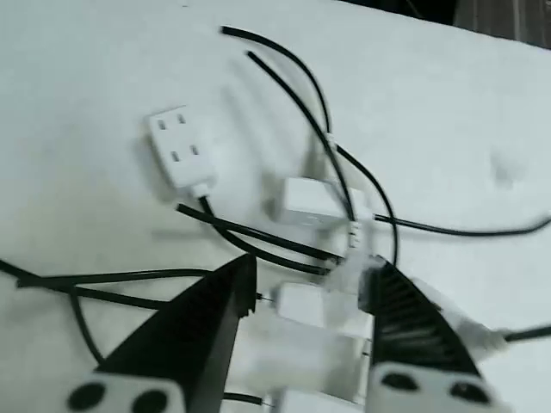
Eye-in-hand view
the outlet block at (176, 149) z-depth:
22.1 centimetres
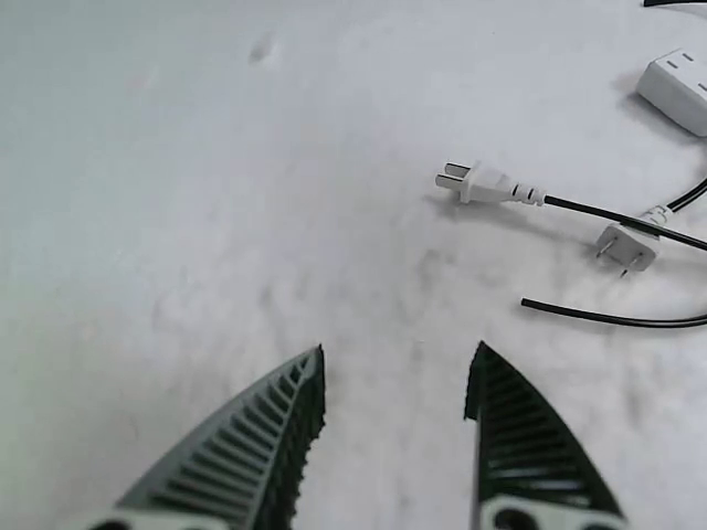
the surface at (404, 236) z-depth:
24.4 centimetres
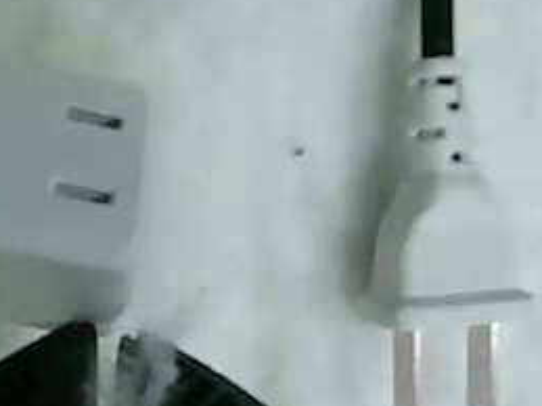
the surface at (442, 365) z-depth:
15.2 centimetres
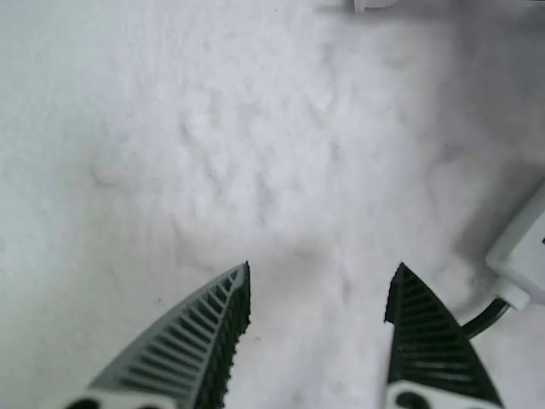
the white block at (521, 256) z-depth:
13.2 centimetres
